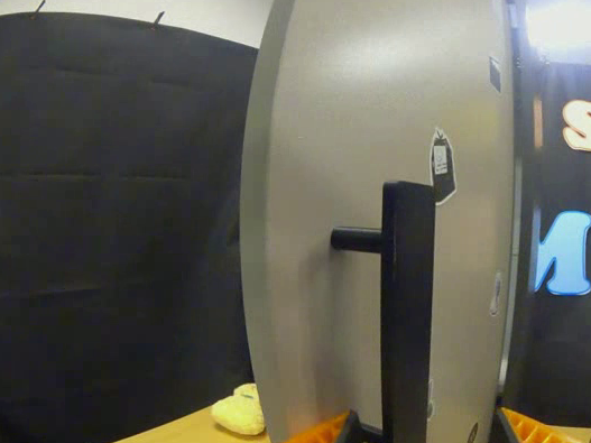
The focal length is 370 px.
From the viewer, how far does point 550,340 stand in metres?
0.86

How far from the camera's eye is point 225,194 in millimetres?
1334

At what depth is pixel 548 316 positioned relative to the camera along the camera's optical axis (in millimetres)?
884

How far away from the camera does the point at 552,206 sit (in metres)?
0.95

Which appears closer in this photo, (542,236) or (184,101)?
(542,236)

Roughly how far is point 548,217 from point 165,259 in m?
1.24

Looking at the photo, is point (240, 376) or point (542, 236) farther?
point (240, 376)

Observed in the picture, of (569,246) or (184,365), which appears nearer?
(569,246)

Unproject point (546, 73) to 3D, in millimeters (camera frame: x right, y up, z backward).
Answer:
(861, 688, -1046)

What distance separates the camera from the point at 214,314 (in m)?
1.24

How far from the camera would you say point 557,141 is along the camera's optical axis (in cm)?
97.7

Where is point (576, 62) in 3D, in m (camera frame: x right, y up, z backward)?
(1.035, 0.811, -1.043)

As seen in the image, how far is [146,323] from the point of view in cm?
107.7

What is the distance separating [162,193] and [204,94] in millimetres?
447

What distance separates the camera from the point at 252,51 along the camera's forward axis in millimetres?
1456

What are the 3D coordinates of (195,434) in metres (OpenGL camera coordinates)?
(-0.296, -0.547, -0.728)

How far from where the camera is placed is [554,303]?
0.88 metres

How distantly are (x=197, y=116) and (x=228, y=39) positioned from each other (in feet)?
1.43

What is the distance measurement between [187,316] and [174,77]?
93.5 cm

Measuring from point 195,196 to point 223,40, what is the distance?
75.0 centimetres

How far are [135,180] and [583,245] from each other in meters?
1.43
